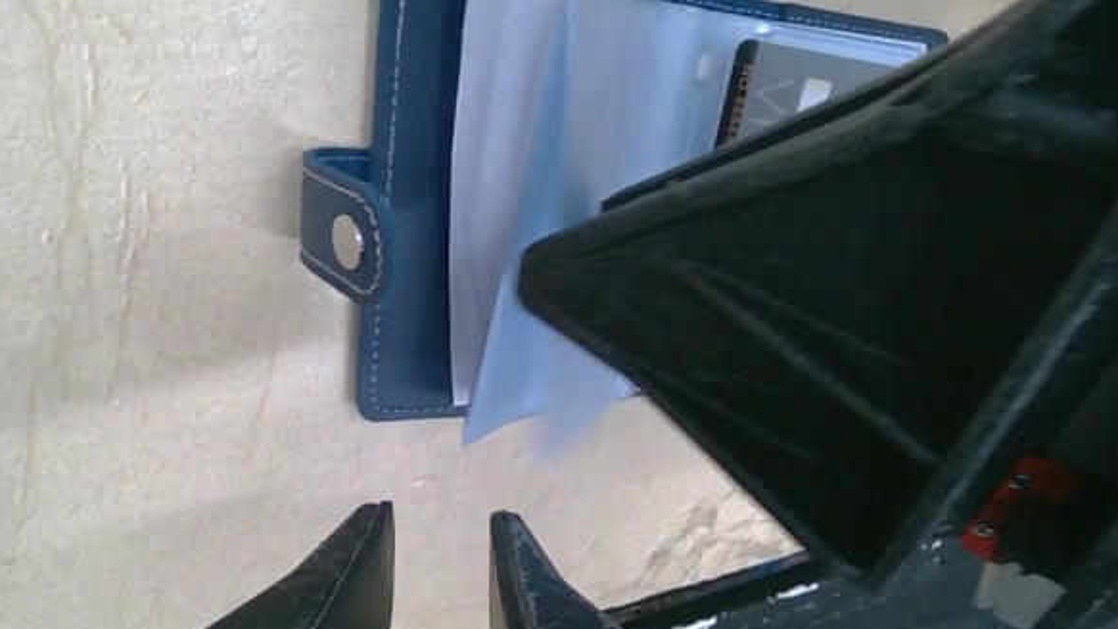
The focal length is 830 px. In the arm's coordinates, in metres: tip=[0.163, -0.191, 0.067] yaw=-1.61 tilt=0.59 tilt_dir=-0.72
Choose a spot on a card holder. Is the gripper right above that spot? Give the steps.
Card holder: at (355, 257)
Spot straight below the gripper: (354, 405)
Error right in the image ≈ -0.006 m
Error up in the image ≈ 0.043 m
Image right, in the arm's axes = (cos(yaw), sin(yaw)) = (cos(-1.61), sin(-1.61)) = (-0.039, -0.999)
Image up, in the arm's axes = (-sin(yaw), cos(yaw)) = (0.999, -0.039)
Move = error right * image right + error up * image up = -0.006 * (-0.039, -0.999) + 0.043 * (0.999, -0.039) = (0.043, 0.004) m
Target = tip + move = (0.163, -0.191) + (0.043, 0.004) = (0.206, -0.187) m
Length of the move = sqrt(0.043^2 + 0.004^2) = 0.043 m
Lined up (within 0.02 m)? 0.043 >= 0.02, so no
